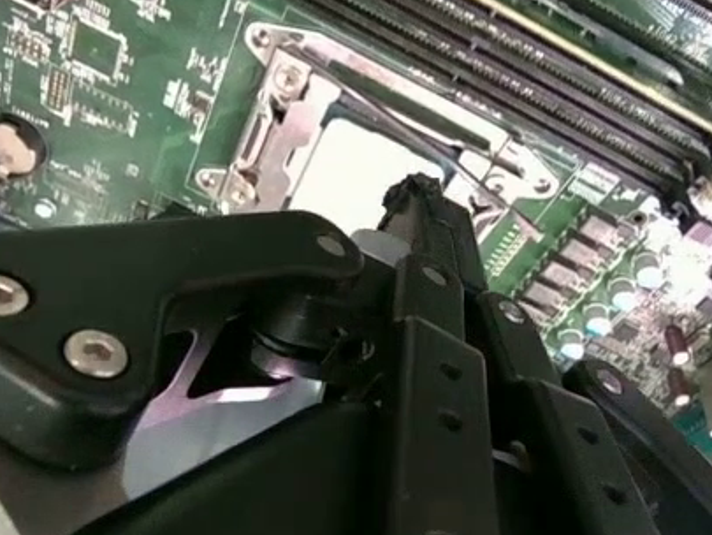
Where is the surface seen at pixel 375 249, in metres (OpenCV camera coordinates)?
(0.004, -0.004, 0.134)

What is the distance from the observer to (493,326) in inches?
4.75

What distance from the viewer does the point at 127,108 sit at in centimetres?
22.9

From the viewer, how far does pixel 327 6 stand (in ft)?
0.620

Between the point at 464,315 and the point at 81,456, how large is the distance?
73 mm

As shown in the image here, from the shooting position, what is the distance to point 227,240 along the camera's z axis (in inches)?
4.08

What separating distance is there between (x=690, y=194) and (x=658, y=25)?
0.155 feet

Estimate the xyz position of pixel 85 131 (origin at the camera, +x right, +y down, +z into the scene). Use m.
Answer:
(-0.092, -0.046, 0.238)

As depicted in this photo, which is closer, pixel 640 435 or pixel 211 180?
pixel 640 435

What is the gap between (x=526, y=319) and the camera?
129 millimetres

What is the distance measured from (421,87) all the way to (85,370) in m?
0.151

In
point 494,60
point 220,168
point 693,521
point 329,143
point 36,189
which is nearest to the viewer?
point 693,521

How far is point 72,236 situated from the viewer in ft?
0.292

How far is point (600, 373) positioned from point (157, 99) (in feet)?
0.539

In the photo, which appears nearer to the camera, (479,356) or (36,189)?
(479,356)

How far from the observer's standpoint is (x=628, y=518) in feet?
0.266

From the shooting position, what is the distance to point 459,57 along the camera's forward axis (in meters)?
0.195

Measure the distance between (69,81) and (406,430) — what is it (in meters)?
0.194

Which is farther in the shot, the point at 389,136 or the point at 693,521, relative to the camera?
the point at 389,136

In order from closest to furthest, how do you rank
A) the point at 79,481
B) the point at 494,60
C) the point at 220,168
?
1. the point at 79,481
2. the point at 494,60
3. the point at 220,168

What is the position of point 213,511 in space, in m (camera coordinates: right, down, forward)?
(-0.014, 0.024, 0.068)

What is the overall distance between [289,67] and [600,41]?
86 millimetres

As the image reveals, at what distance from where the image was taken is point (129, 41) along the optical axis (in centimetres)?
21.4
